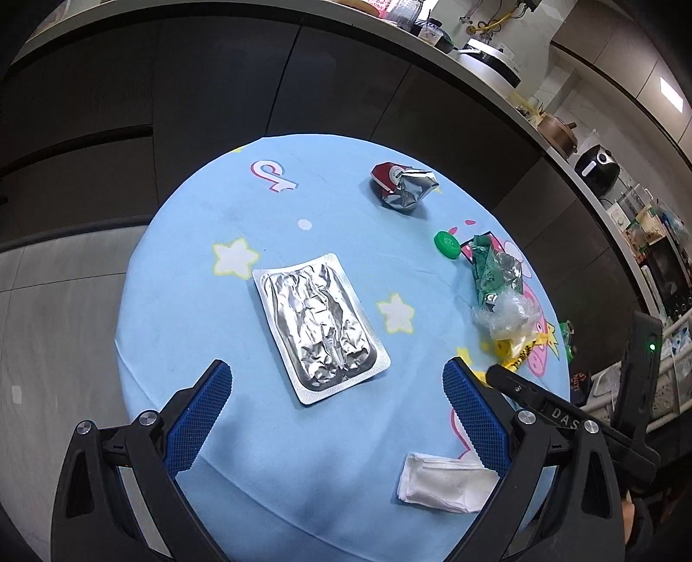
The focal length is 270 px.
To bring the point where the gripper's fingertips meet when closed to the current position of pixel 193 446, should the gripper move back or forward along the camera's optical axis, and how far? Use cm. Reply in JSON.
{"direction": "back", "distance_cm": 6.0}

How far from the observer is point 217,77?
1.469 feet

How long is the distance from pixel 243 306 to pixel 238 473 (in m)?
0.11

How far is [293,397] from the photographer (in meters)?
0.15

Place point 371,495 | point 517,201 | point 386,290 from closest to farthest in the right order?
point 371,495 < point 386,290 < point 517,201

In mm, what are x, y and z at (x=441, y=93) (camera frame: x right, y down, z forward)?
(339, -654, 654)

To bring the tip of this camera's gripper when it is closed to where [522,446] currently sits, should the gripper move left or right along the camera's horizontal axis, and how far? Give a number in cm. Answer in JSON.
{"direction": "right", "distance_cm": 5.1}

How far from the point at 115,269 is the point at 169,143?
454 mm

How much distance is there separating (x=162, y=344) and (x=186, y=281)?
49 millimetres

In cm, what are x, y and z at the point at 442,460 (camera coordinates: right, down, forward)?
(7.4, 12.2, 15.3)

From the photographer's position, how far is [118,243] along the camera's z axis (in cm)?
70.0

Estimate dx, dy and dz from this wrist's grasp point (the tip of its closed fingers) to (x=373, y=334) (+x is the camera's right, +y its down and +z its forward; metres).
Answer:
(0.024, -0.004, 0.053)

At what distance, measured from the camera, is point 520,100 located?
3.714 feet

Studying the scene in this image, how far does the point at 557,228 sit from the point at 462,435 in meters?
1.44

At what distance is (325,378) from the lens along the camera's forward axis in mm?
162

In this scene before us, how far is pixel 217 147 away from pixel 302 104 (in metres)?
0.27

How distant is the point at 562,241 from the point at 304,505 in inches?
60.85

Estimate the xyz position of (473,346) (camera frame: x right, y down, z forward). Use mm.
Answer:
(131, 54, 234)

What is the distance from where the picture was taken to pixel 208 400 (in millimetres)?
87

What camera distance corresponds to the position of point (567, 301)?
1.02 m

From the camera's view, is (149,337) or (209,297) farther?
(209,297)

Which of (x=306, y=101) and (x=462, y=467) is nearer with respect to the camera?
(x=462, y=467)

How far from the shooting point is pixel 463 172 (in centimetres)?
104.5

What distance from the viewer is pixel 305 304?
0.593 ft

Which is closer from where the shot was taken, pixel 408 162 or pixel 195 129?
pixel 408 162

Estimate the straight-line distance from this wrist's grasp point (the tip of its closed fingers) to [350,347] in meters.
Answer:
0.05

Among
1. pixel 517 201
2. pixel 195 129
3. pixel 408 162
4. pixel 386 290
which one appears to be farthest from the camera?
pixel 517 201
